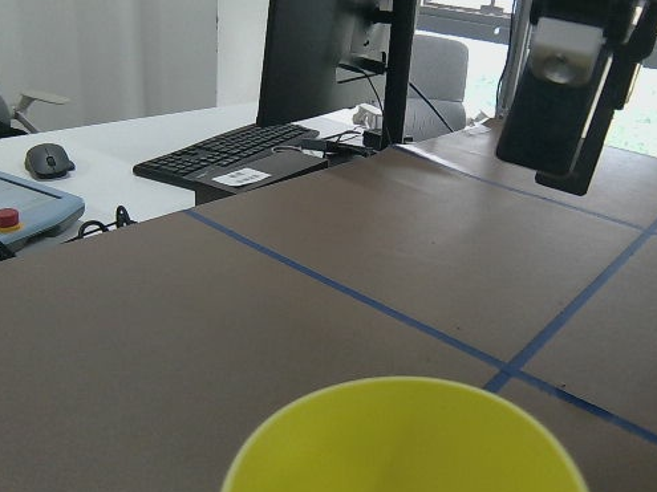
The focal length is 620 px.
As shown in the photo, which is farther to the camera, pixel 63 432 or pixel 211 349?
pixel 211 349

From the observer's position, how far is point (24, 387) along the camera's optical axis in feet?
1.346

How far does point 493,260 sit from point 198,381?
1.123 feet

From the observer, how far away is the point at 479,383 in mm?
448

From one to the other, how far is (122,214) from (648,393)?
0.545 m

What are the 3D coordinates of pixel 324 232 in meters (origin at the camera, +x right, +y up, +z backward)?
(-0.004, 0.014, -0.668)

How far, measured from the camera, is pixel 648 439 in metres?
0.408

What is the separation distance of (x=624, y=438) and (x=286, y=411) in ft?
1.124

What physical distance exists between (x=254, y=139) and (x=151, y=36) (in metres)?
1.186

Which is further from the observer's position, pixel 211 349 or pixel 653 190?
pixel 653 190

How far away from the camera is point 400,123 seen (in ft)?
3.423

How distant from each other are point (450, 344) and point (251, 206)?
317 millimetres

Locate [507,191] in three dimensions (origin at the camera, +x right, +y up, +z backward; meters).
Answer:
(0.247, 0.075, -0.839)

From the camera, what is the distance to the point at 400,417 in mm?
157

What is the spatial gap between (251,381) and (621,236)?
510mm

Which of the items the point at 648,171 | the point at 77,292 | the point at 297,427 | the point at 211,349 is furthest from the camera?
the point at 648,171

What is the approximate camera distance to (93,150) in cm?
111.2

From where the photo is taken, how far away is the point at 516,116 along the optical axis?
0.179m

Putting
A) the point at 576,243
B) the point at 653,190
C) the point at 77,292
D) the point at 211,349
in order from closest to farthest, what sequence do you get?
the point at 211,349 → the point at 77,292 → the point at 576,243 → the point at 653,190

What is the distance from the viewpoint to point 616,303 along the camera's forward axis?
1.888ft

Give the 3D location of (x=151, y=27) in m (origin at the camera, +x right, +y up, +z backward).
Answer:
(-0.607, 0.755, -2.135)

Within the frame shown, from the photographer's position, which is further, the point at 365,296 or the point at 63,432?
the point at 365,296

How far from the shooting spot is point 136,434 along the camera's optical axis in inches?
14.97
